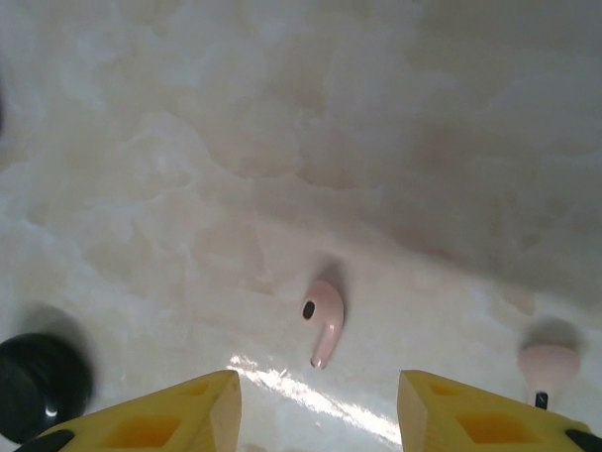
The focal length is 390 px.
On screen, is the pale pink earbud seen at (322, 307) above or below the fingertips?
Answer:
above
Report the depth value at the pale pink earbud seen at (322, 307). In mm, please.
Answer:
126
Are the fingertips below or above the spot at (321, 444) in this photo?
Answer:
above
